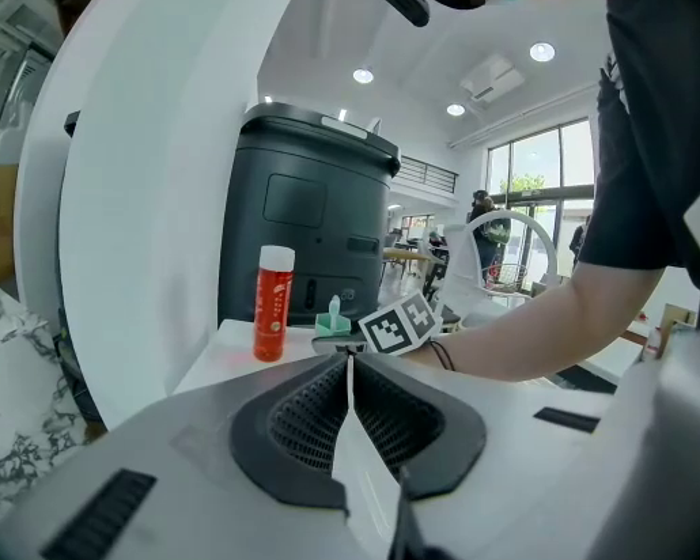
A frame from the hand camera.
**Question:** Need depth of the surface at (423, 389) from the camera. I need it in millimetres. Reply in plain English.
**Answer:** From where the picture was taken, the surface at (423, 389) is about 74 millimeters away.

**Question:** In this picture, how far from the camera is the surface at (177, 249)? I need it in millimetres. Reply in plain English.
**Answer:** The surface at (177, 249) lies at roughly 242 millimeters from the camera.

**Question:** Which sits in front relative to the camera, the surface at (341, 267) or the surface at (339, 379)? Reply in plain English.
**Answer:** Of the surface at (341, 267) and the surface at (339, 379), the shallower in depth is the surface at (339, 379).

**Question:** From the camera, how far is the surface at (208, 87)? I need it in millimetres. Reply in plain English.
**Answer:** From the lens, the surface at (208, 87) is about 181 millimeters away.

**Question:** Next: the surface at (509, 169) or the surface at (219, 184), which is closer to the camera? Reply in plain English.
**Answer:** Between the surface at (219, 184) and the surface at (509, 169), the nearer to the camera turns out to be the surface at (219, 184).

